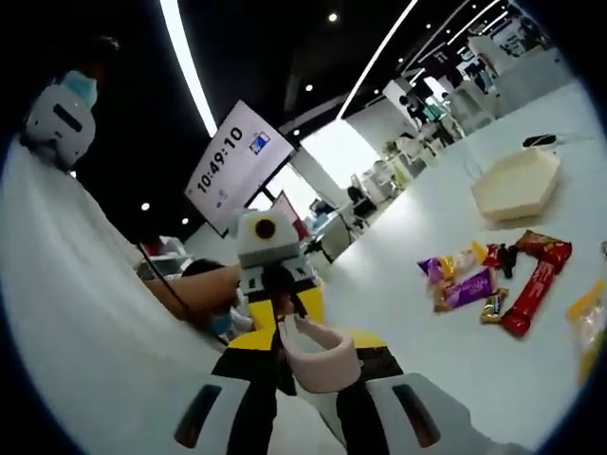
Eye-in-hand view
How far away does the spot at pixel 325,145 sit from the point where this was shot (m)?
4.83
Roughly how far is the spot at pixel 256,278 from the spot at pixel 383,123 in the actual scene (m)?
6.01
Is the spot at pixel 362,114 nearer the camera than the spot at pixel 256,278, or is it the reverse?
spot at pixel 256,278
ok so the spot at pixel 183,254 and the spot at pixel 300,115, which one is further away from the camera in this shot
spot at pixel 300,115
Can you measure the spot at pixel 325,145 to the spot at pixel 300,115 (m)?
1.13
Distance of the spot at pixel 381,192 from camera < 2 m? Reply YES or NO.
NO
